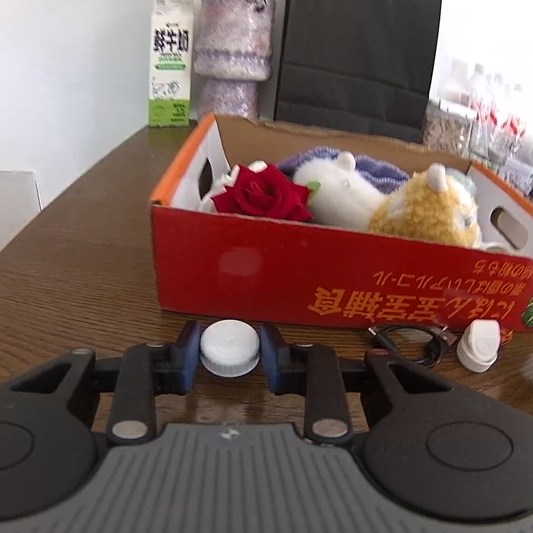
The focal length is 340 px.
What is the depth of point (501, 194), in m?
0.287
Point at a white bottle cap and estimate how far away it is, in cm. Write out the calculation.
Position in the image: (229, 351)
Endpoints: (229, 319), (229, 377)
Size in pixels = 377 - 319 = 58 px
Actual size ~ 2.4 cm
Depth = focal length * actual size / size in pixels = 340 * 2.4 / 58 = 14.1 cm
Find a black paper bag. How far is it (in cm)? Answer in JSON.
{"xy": [357, 48], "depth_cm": 46.1}
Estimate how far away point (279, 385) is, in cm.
9.6
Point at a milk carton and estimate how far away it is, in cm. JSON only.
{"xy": [171, 63], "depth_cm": 51.9}
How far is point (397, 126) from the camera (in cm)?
51.2
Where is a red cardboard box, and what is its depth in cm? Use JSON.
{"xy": [324, 278], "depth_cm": 17.5}
